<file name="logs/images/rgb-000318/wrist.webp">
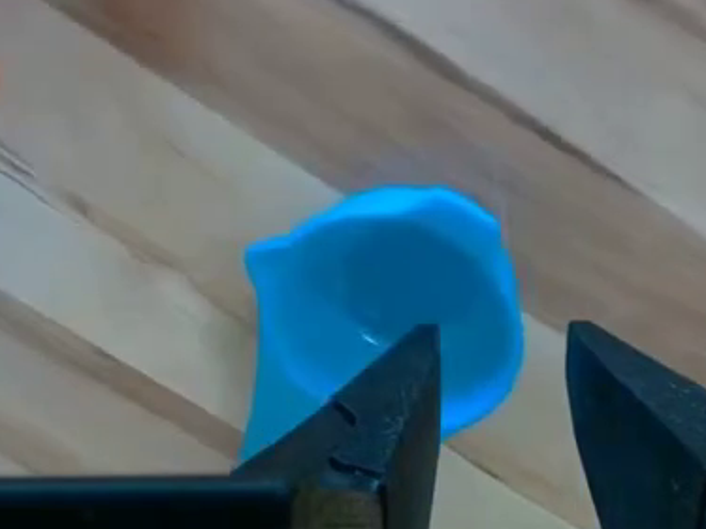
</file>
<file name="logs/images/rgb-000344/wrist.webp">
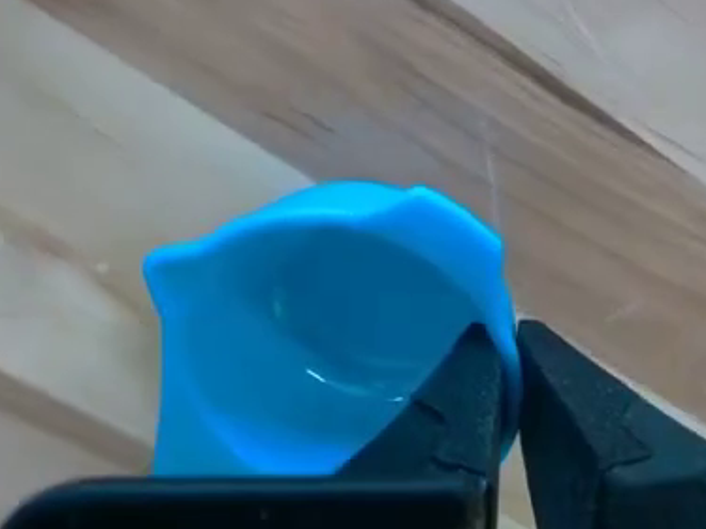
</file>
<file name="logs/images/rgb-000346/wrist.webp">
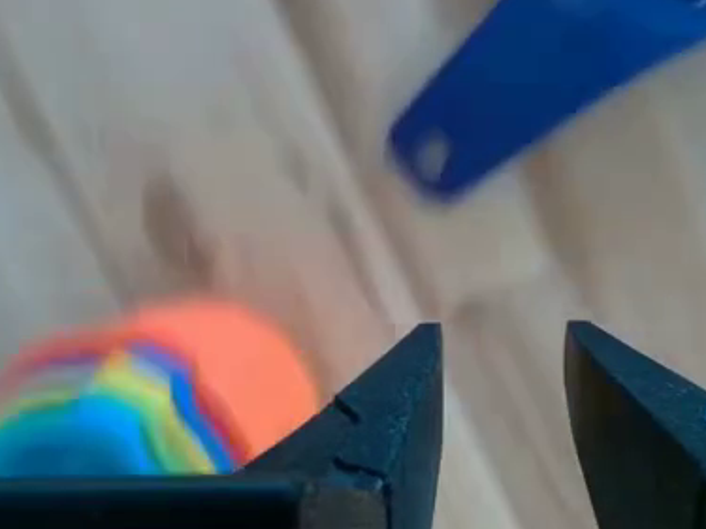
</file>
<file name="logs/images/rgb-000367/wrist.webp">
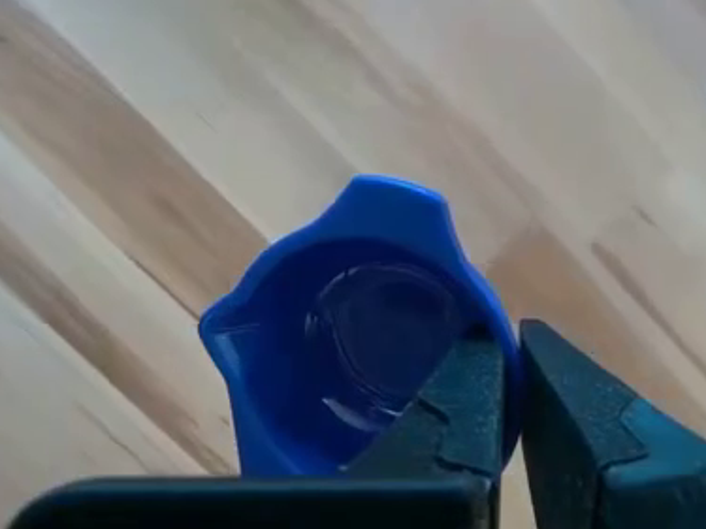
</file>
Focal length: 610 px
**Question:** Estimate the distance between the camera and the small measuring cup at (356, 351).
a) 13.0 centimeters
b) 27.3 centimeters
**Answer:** a)

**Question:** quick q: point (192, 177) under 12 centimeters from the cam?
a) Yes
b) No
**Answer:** b)

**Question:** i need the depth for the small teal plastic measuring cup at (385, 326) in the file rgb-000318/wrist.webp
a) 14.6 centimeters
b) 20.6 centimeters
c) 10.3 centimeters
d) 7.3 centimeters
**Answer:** a)

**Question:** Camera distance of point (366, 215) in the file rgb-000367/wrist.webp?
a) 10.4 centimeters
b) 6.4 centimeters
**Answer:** a)

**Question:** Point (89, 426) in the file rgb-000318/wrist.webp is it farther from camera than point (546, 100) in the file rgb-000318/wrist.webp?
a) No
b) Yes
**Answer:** b)

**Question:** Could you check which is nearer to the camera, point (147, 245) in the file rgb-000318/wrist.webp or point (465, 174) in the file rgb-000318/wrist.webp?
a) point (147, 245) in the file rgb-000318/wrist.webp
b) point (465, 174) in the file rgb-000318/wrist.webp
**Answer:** b)

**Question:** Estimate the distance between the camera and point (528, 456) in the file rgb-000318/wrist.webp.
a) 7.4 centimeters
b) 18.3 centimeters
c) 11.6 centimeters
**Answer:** b)

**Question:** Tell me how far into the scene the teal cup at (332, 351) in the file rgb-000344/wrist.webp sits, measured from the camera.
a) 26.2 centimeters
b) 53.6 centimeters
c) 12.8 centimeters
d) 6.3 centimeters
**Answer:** c)

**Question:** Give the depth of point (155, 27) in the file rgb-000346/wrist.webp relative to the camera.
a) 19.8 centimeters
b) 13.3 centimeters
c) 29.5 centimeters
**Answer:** a)

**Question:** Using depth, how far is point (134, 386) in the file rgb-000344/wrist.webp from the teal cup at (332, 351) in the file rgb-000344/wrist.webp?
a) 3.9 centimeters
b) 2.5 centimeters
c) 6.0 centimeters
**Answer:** c)

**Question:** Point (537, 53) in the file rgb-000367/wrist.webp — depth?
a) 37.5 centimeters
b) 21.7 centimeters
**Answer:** b)

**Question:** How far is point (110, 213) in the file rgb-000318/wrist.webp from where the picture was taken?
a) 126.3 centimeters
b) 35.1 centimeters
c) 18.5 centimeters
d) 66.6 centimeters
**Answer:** c)

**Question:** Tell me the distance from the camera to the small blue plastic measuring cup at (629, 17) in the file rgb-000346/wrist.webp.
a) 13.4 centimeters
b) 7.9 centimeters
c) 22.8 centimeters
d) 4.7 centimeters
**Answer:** a)

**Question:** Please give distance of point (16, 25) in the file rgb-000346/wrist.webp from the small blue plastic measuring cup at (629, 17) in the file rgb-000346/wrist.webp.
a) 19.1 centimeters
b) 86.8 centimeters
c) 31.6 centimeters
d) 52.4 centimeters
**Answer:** a)

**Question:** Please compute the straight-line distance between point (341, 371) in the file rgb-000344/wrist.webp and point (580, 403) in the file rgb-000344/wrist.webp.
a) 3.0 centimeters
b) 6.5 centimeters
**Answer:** b)

